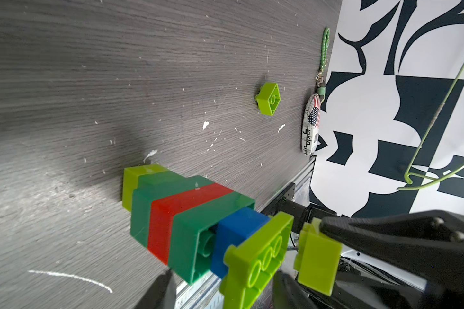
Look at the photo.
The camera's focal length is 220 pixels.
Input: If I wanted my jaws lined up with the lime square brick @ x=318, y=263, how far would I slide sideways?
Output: right by 0.06 m
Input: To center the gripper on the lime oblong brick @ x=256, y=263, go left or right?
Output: right
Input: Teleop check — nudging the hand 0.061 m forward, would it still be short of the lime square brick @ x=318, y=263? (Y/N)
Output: N
